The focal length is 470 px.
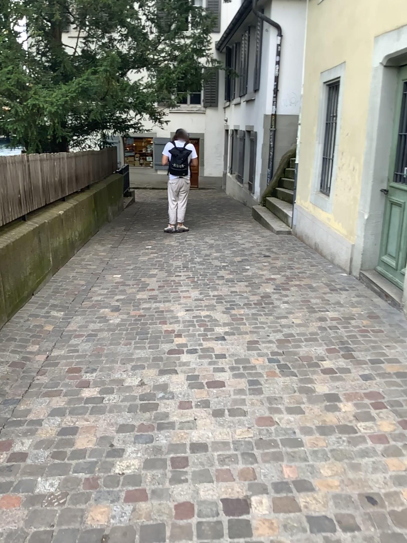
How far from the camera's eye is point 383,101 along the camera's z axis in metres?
4.48

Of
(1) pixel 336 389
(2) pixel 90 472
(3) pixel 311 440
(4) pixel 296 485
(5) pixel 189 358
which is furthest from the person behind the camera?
(5) pixel 189 358

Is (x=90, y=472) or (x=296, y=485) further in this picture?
(x=90, y=472)

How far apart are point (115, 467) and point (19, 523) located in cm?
45

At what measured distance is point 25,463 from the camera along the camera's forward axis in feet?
7.17

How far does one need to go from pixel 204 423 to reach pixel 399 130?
3402 mm

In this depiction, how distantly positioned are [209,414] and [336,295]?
7.56ft

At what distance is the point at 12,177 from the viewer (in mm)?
4404

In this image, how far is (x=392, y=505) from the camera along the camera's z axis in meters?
1.86

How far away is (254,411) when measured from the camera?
2544mm

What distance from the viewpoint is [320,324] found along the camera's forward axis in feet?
12.3

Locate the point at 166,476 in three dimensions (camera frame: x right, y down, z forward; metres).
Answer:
(-0.16, 0.88, 2.06)

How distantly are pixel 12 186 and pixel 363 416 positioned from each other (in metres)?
3.61

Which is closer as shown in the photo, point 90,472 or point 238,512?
point 238,512

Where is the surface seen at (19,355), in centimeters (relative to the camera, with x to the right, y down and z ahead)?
(-129, 59, 334)

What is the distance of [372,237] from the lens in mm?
4772

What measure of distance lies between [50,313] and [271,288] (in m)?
2.10

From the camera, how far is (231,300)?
4456 millimetres

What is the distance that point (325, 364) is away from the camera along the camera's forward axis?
3.06 m

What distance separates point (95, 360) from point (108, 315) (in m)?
0.92

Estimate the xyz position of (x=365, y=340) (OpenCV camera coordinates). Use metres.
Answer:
(1.17, 0.50, 3.42)

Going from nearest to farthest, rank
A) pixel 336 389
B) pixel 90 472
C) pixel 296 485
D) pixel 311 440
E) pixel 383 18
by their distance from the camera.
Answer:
pixel 296 485, pixel 90 472, pixel 311 440, pixel 336 389, pixel 383 18

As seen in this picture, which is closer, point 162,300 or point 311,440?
point 311,440
